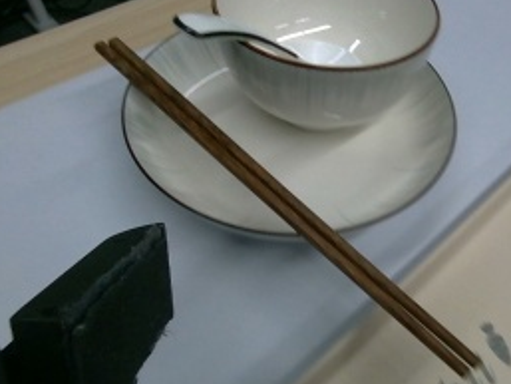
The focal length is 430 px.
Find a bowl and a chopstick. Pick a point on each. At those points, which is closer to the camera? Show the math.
Bowl: at (358, 22), depth: about 25.6 cm
Chopstick: at (432, 333), depth: about 16.7 cm
Depths: 16.7 < 25.6
Closer: chopstick
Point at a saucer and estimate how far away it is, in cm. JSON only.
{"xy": [358, 172], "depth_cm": 24.2}
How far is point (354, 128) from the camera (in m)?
0.261
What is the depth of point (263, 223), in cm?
21.4
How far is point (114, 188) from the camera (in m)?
0.234
